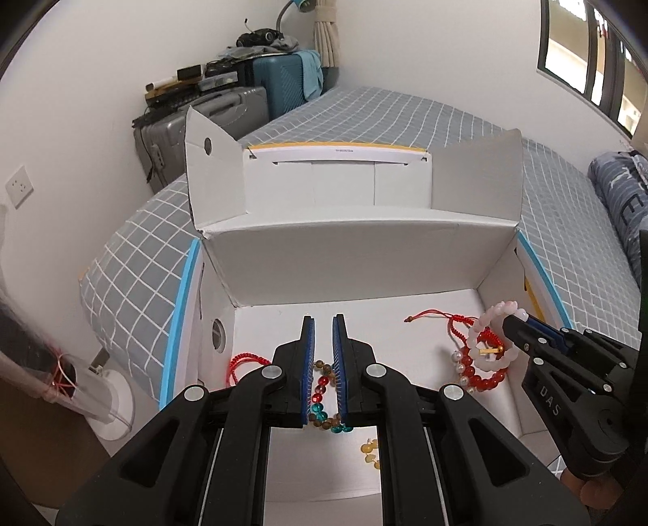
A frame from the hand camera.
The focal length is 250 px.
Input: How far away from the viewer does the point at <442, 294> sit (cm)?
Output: Approximately 30.1 cm.
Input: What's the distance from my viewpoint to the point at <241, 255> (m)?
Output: Approximately 0.217 m.
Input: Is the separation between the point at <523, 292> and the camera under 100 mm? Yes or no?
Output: No.
